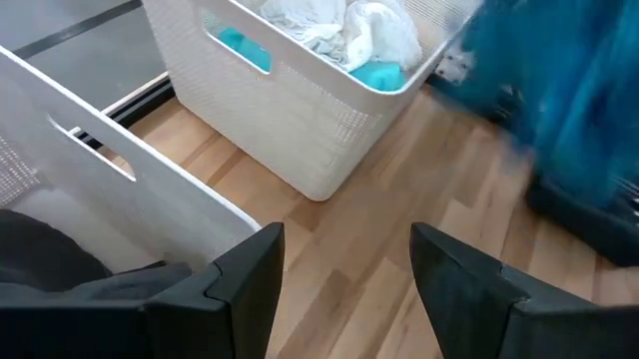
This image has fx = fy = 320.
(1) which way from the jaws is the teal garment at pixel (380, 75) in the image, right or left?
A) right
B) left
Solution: A
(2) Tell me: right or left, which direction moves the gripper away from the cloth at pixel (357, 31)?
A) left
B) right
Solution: A
